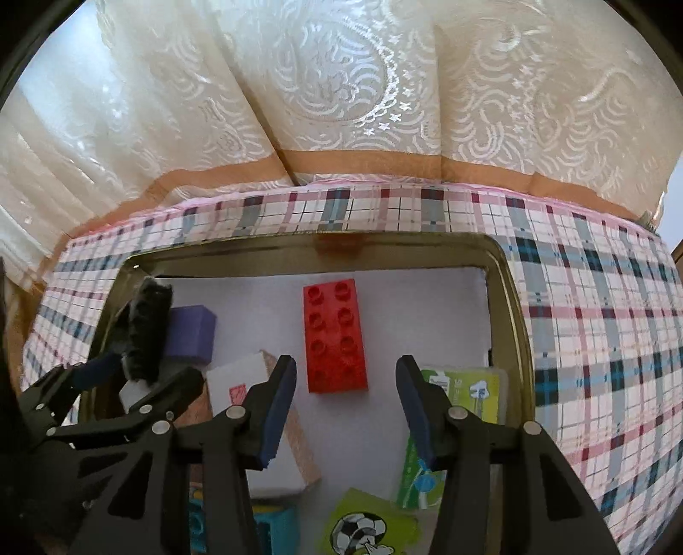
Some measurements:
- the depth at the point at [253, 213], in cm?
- About 23 cm.
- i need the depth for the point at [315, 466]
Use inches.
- About 5 in.
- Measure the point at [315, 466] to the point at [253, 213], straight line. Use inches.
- About 9 in.
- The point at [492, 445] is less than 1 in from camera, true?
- No.
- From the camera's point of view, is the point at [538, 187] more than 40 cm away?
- No.
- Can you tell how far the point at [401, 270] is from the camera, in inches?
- About 7 in.
